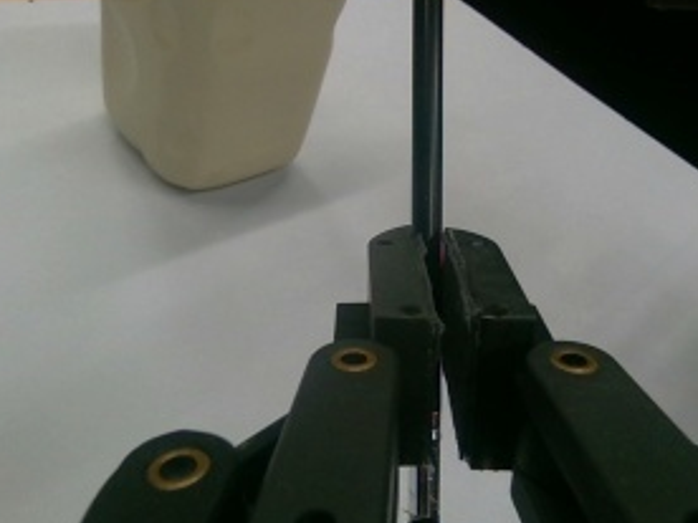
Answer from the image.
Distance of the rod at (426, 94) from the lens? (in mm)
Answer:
approx. 92 mm
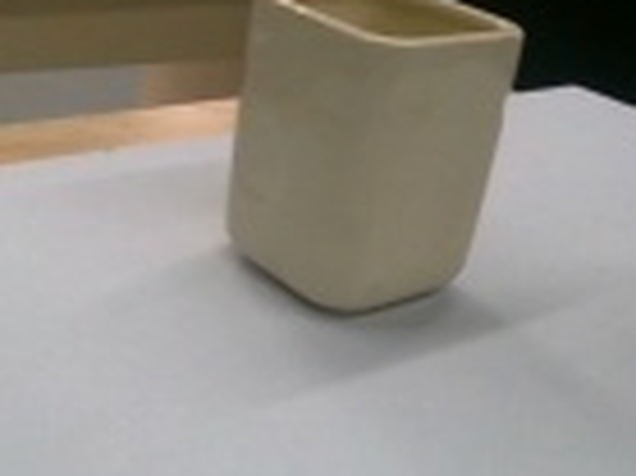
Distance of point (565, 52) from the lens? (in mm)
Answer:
approx. 1416 mm
